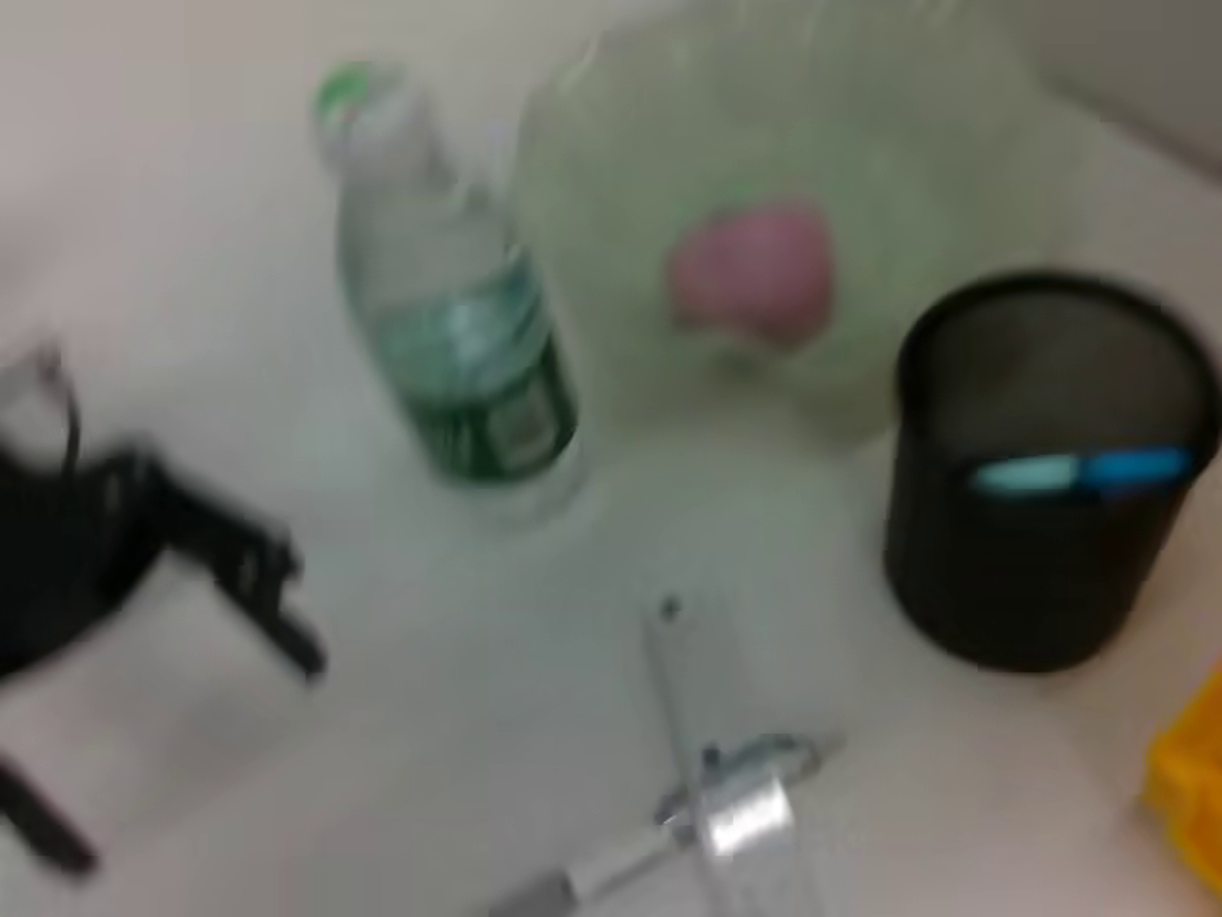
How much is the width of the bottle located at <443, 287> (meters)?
Looks like 0.054 m.
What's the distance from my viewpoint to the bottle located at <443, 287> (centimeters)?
I'd estimate 33.1 cm.
